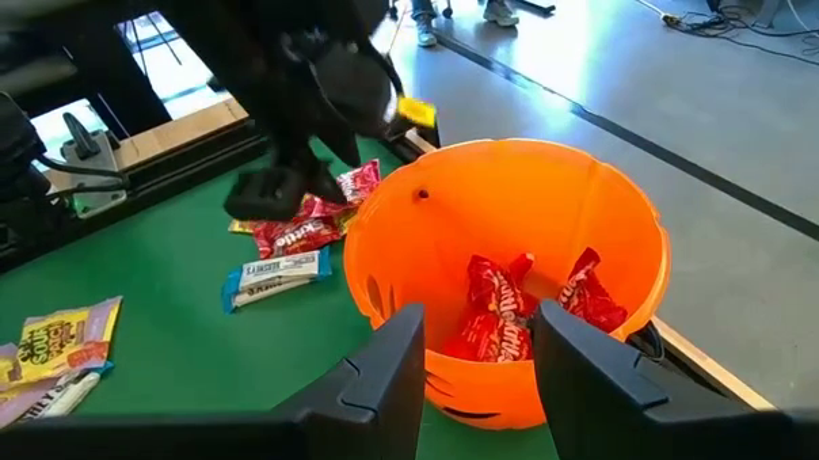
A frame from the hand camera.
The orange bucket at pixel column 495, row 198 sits 0.231 m from the gripper's fingertips.
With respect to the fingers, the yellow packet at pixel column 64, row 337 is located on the left.
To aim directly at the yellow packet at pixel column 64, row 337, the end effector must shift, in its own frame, down.
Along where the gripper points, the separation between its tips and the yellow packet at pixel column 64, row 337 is 0.234 m.
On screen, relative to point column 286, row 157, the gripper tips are lower.
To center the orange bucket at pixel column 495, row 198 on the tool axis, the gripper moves 0.030 m right and 0.029 m down.
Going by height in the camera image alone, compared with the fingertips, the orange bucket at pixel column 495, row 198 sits higher.
